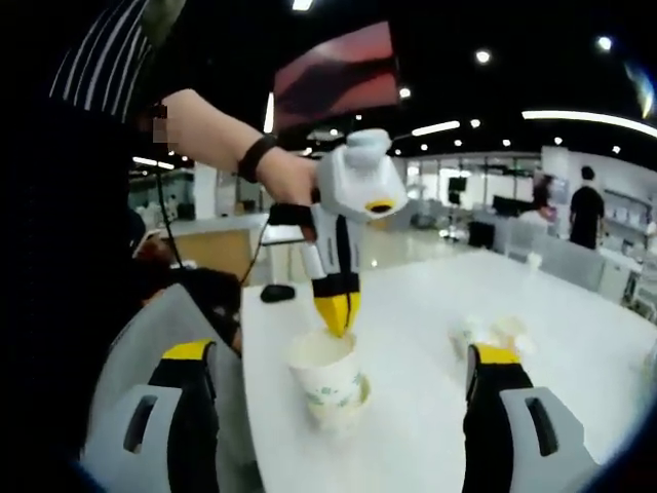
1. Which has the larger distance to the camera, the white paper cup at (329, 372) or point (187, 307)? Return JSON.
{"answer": "point (187, 307)"}
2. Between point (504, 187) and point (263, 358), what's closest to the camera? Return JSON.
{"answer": "point (263, 358)"}
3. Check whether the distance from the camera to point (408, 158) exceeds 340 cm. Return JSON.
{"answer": true}
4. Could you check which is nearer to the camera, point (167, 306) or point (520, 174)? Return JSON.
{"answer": "point (167, 306)"}
